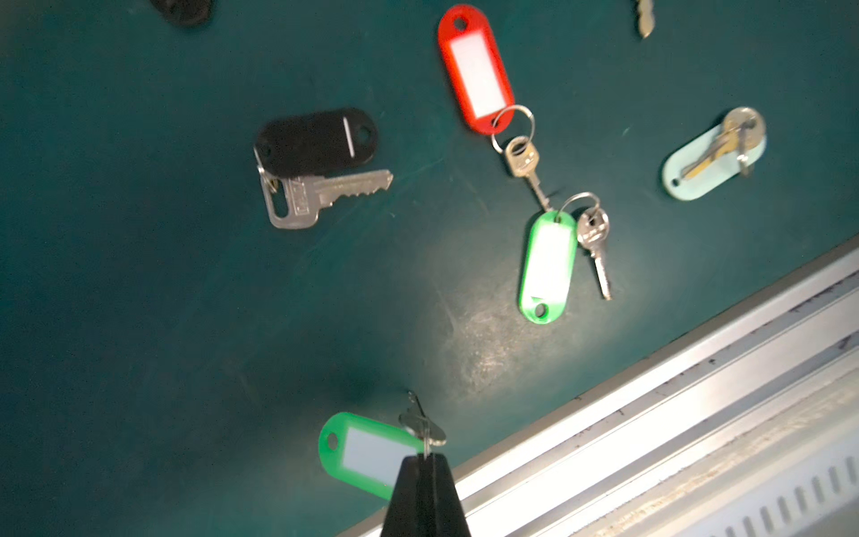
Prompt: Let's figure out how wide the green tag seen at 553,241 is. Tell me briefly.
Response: It's about 22 millimetres across.

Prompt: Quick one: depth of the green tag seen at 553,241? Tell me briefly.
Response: 135 millimetres, roughly.

